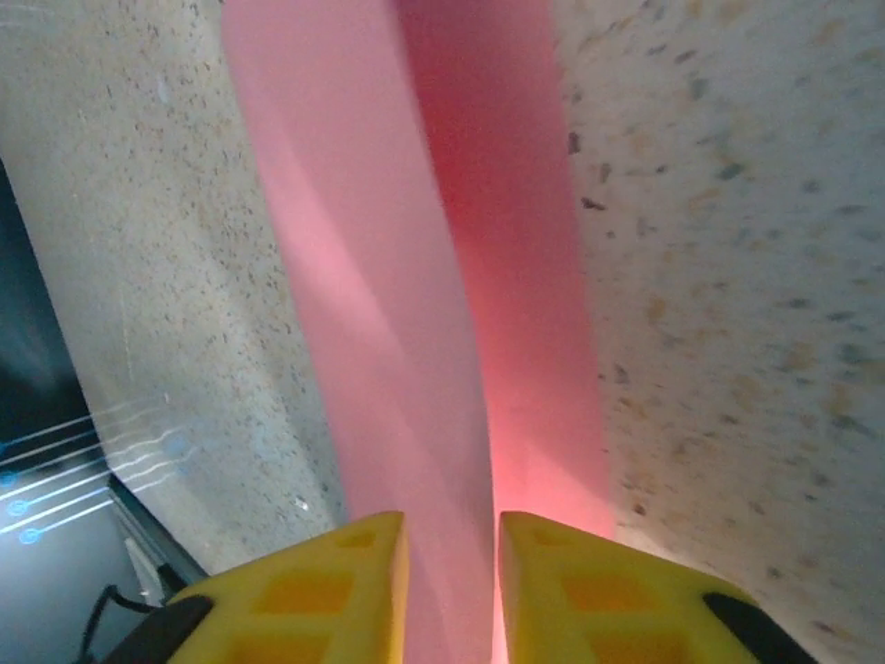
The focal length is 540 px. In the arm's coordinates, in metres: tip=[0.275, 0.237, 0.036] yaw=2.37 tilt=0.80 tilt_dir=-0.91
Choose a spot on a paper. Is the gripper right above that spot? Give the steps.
Paper: pixel (360, 277)
Spot straight below the gripper: (549, 471)
Error right in the picture ≈ -0.060 m
Error up in the picture ≈ 0.031 m
Picture right, in the arm's axes = (cos(yaw), sin(yaw)) = (cos(2.37), sin(2.37)) = (-0.717, 0.697)
Picture up, in the arm's axes = (-sin(yaw), cos(yaw)) = (-0.697, -0.717)
Move = error right · picture right + error up · picture up = -0.060 · (-0.717, 0.697) + 0.031 · (-0.697, -0.717) = (0.021, -0.064) m
Target = tip + move = (0.275, 0.237) + (0.021, -0.064) = (0.296, 0.173) m
Length of the move = √(0.021² + (-0.064)²) = 0.067 m
Lined up (within 0.02 m)? 0.067 ≥ 0.02, so no
